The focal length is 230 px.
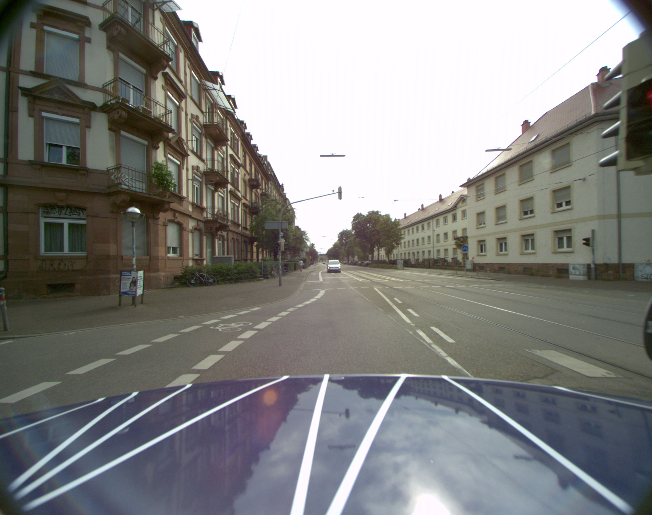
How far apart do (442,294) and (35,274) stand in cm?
1696

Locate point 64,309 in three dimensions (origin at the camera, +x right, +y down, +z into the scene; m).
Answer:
(-9.20, 1.72, 8.01)

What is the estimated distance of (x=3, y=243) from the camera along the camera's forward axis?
28.6 feet

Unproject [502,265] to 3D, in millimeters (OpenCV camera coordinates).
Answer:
(16704, 492, 21785)

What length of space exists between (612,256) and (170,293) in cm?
2591

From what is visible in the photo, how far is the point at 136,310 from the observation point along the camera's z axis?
26.8 ft

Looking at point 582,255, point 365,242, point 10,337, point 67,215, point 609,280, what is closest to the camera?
point 10,337

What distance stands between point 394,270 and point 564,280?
1806 centimetres

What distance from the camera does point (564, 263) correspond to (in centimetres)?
1638

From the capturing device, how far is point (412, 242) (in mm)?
57001

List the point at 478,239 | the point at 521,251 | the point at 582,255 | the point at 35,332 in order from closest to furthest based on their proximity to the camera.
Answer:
1. the point at 35,332
2. the point at 582,255
3. the point at 521,251
4. the point at 478,239

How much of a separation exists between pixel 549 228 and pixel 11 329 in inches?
1091

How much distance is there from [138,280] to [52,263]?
4512mm

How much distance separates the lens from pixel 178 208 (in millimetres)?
13654

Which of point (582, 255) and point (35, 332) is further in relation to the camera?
point (582, 255)

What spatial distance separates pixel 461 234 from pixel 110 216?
41833mm

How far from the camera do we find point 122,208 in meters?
10.1

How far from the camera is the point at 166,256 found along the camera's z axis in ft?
42.1

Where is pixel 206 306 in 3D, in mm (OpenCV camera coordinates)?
(-4724, 1808, 8925)

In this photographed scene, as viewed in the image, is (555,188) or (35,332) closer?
(35,332)

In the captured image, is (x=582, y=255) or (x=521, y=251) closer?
(x=582, y=255)

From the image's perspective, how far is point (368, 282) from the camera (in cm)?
1703

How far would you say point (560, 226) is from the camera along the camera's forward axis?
16548 millimetres
